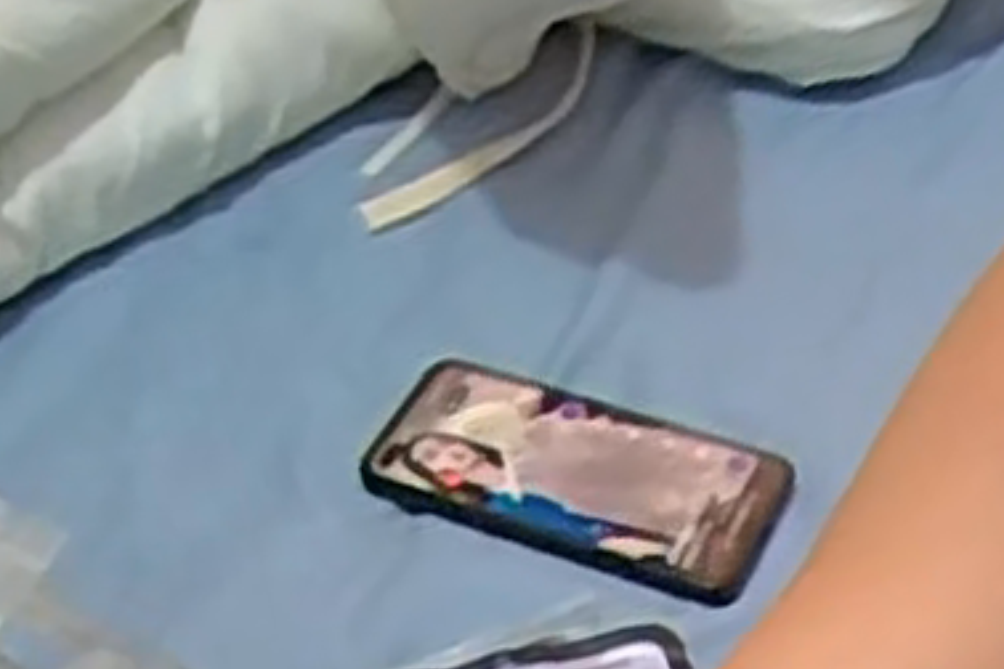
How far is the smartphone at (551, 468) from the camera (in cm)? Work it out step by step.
Edge pixels: (386, 419), (769, 541)
True size across the line of sight ≈ 14.7 cm
Size in the image = √((769 − 386)² + (541 − 419)²) = 402 px
Focal length ≈ 1880 px
Distance from the camera = focal length × true size / size in the image = 1880 × 14.7 / 402 = 68.7 cm
